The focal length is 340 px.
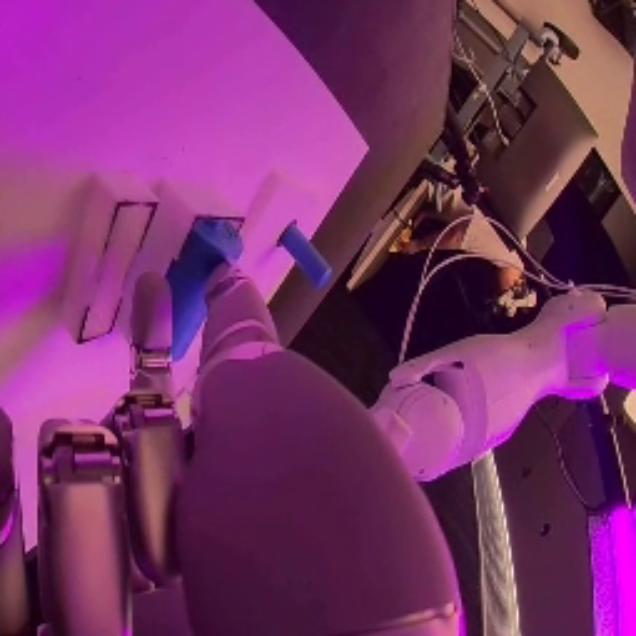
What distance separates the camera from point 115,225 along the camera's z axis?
0.300ft

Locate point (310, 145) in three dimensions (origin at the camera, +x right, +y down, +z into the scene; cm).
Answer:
(-0.1, -8.6, 20.6)

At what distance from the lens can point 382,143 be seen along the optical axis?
0.36 metres

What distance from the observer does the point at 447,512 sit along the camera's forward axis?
2.35m

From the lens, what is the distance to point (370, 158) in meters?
0.35

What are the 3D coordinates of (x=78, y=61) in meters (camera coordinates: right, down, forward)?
(-0.053, -0.055, 0.061)

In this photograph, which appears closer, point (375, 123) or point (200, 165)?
point (200, 165)

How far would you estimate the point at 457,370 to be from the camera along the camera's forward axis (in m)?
0.37

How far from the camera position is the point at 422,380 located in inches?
14.45

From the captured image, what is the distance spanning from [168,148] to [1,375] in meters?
0.10

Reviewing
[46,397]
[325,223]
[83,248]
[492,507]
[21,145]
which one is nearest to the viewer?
[21,145]

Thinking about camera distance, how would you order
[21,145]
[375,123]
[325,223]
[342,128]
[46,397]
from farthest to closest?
[325,223], [375,123], [342,128], [46,397], [21,145]

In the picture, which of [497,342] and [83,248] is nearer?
[83,248]

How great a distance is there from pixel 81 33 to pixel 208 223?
0.07 meters

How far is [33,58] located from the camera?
0.05m

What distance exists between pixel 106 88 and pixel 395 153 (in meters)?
0.42

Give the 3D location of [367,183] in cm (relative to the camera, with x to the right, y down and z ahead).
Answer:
(6.5, -13.1, 41.3)

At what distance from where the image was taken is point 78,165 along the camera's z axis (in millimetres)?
78

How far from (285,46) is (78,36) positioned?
90mm

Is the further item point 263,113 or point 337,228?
point 337,228

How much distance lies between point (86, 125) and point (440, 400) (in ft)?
1.08

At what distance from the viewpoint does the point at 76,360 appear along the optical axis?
0.417ft

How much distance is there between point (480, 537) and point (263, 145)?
10.605 ft
